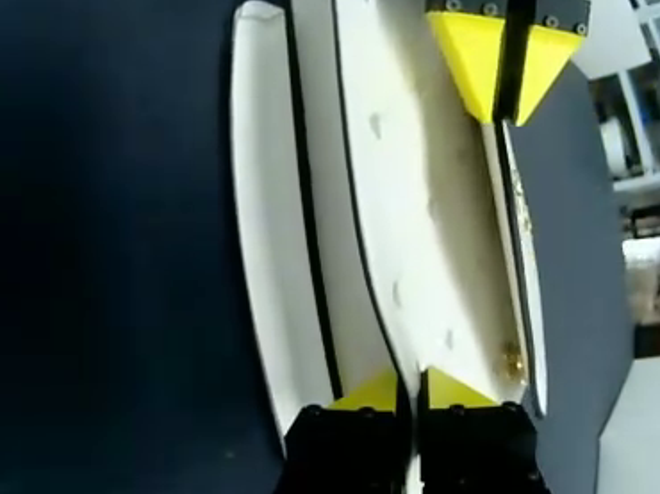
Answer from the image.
distance camera to the surface at [568, 298]:
32.7 centimetres
depth at the surface at [594, 275]:
40.1 centimetres
camera-nearest of the surface at [589, 136] and the surface at [211, 455]:
the surface at [211, 455]
less depth (the surface at [527, 466] vs the surface at [163, 102]):
the surface at [527, 466]
viewer distance to the surface at [118, 95]:
11.2 centimetres
